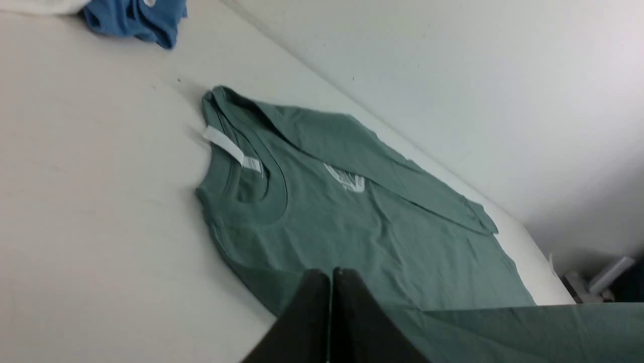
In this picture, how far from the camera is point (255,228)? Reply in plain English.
The depth of point (255,228) is 38.6 centimeters.
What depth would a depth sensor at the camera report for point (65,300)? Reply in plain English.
The image puts point (65,300) at a depth of 24.7 centimeters.
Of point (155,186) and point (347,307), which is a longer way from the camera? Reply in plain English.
Of the two, point (155,186) and point (347,307), the farther is point (155,186).
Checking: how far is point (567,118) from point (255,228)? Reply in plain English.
Point (567,118) and point (255,228) are 82.3 centimeters apart.
